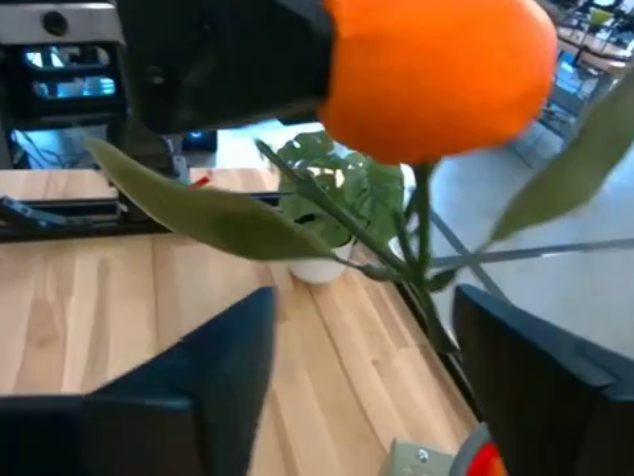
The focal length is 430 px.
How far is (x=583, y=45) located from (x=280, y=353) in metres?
3.386

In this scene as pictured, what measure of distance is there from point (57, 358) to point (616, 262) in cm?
272.5

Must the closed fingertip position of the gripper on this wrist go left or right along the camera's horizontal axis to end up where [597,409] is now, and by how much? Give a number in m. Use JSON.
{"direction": "right", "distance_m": 0.023}

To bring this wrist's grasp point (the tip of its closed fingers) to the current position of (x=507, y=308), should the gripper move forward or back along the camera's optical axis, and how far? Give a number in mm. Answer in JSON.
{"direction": "back", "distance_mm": 21}

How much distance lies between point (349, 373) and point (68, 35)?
478 millimetres

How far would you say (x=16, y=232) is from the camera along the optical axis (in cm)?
60.2

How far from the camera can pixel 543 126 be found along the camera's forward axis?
10.725 ft

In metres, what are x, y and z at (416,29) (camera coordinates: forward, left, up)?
(0.067, -0.016, 0.033)

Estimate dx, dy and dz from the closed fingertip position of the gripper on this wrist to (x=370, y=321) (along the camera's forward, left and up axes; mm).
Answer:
(497, -61, -100)

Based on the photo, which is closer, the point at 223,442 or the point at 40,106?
the point at 223,442

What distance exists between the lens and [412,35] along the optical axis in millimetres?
67

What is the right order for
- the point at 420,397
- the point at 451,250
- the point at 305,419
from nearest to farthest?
the point at 305,419 < the point at 420,397 < the point at 451,250

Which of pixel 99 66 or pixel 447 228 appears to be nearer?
pixel 99 66

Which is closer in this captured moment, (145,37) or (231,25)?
(231,25)

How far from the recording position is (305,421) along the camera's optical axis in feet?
1.566

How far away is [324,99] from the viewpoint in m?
0.072

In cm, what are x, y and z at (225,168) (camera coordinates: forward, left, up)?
(86.0, 18.1, 13.8)

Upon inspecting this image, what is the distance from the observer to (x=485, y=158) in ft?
10.464

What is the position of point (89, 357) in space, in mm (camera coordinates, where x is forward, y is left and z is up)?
(493, 256, -134)

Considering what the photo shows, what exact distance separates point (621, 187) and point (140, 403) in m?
3.874

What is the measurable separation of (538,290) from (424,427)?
183.8 cm

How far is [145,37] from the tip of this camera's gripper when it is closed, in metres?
0.090

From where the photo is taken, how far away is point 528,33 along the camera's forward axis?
0.222 feet

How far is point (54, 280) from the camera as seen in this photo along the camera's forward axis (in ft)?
1.860

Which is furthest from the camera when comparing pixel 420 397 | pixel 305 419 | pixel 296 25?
pixel 420 397

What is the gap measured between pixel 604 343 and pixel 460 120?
87.83 inches

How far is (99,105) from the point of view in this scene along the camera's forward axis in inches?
5.86
